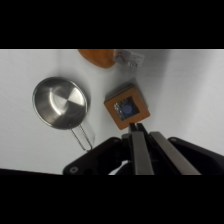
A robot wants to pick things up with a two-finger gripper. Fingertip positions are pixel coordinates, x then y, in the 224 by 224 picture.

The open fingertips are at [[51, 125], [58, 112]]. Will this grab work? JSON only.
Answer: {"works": true}

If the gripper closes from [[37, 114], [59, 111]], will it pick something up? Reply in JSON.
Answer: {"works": true}

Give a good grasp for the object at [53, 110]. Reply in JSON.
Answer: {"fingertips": [[65, 87], [70, 72]]}

